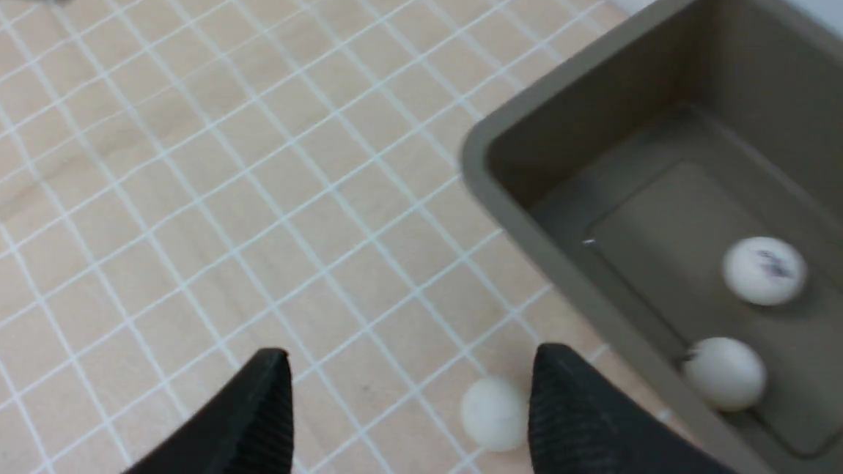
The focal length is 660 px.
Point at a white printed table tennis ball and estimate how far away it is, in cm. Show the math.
Pixel: (763, 264)
Endpoints: (764, 237), (764, 305)
Size in pixels = 305 - 237 = 68 px
Physical size: about 4.1 cm
Distance from the camera = focal length * physical size / size in pixels = 660 * 4.1 / 68 = 39.8 cm
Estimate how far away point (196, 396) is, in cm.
40.1
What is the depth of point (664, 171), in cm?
44.6
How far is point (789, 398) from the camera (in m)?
0.38
